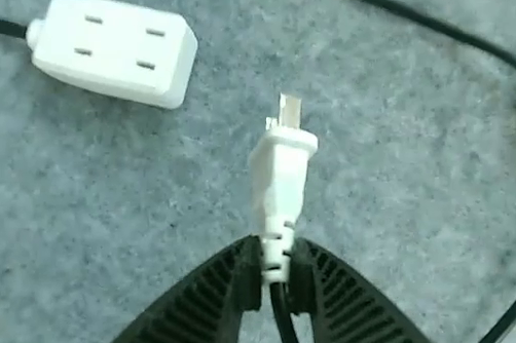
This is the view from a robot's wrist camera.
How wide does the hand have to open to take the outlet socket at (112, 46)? 3.1 centimeters.
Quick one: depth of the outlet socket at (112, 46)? 15.3 centimeters.
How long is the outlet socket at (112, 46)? 5.7 centimeters.
